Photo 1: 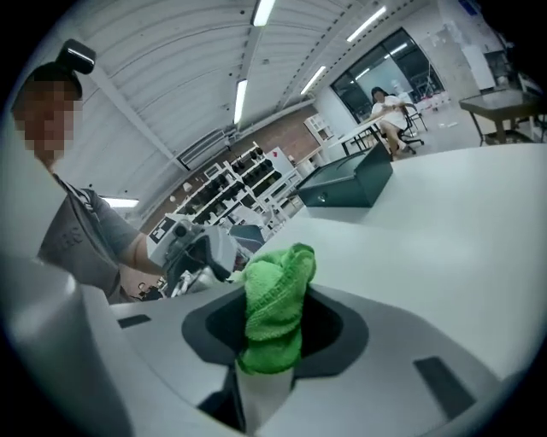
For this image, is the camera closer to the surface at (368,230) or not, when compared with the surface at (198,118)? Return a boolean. True
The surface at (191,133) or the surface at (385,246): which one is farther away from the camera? The surface at (191,133)
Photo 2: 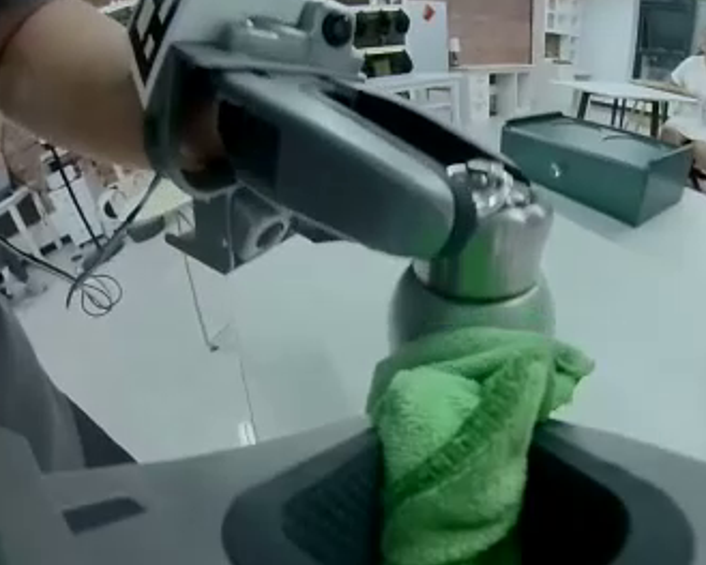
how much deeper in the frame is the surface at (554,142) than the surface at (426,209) 25cm
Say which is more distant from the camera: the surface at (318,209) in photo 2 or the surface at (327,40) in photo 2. The surface at (327,40) in photo 2
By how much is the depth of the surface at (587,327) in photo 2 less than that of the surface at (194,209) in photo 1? 270cm
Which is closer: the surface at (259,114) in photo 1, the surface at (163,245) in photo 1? The surface at (163,245) in photo 1
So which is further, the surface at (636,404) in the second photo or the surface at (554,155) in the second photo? The surface at (554,155) in the second photo
